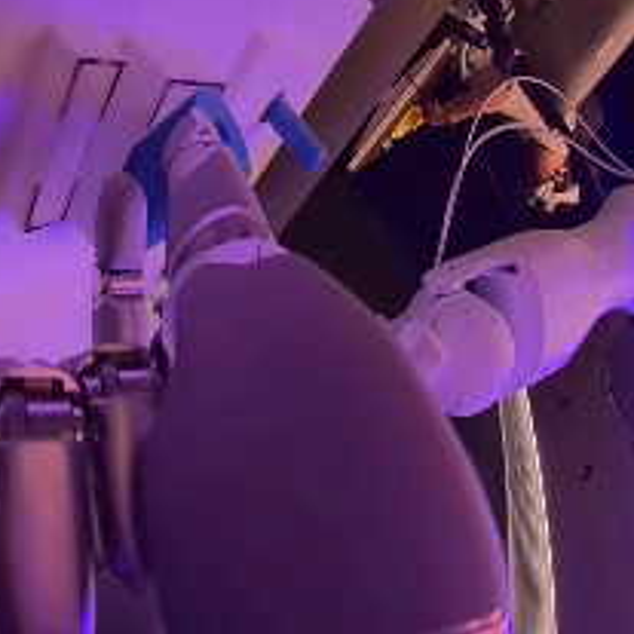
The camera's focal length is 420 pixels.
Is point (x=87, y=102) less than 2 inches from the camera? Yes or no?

no

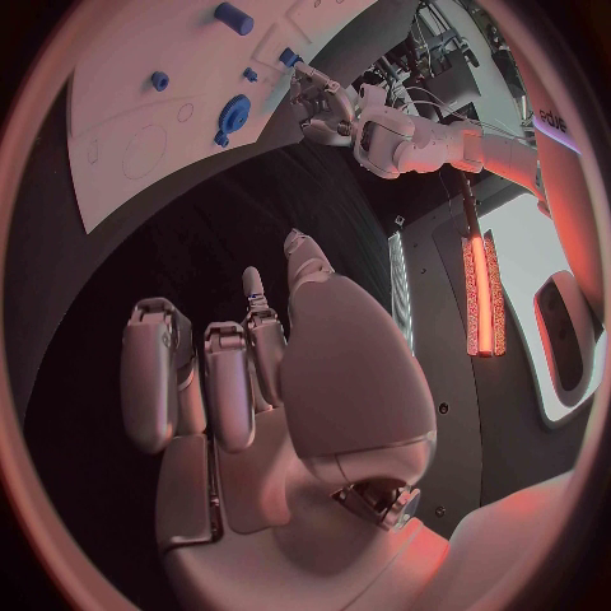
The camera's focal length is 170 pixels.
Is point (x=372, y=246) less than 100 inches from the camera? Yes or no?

yes

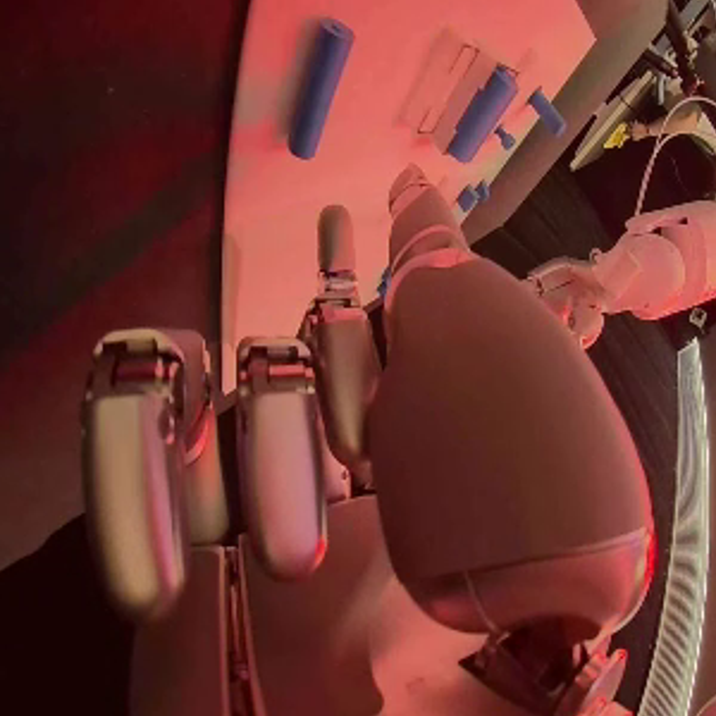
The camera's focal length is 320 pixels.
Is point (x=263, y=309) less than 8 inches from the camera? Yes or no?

no

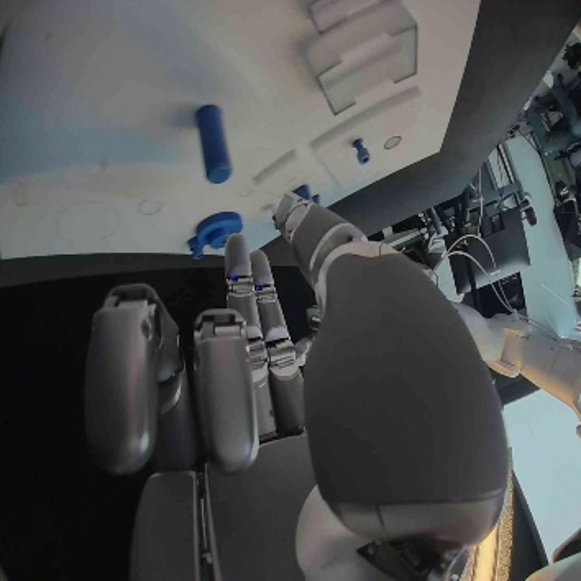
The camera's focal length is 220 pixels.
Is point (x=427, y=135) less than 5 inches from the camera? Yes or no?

no

